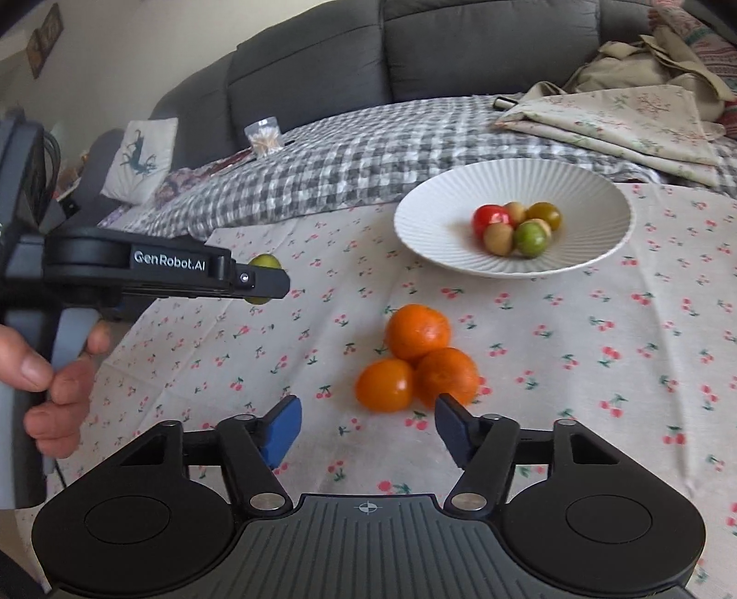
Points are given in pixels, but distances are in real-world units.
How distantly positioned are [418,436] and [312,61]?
105.1cm

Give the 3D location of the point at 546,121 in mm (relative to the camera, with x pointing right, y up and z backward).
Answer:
(218, 245, -335)

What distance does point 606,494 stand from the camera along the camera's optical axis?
1.96 inches

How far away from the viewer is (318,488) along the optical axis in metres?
0.179

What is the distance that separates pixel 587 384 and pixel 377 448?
131 millimetres

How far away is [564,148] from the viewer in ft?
1.079

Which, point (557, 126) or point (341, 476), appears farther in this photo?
point (557, 126)

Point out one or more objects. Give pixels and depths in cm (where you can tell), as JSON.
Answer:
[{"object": "green fruit", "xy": [264, 263]}, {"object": "white ribbed plate", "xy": [594, 194], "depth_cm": 25.8}]

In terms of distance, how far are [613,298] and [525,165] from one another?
0.634 ft

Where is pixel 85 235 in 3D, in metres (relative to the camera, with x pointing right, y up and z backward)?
(-0.104, 0.030, -0.091)

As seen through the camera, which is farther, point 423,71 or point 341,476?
point 423,71

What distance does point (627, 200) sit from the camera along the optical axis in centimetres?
22.1

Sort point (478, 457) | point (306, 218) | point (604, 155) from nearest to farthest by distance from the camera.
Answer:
point (478, 457) < point (604, 155) < point (306, 218)

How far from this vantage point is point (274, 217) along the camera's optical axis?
0.491 meters

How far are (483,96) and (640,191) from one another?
555mm

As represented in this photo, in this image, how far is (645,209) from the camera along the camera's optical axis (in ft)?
0.832

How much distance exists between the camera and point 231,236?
512mm

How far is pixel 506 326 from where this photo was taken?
22.7cm
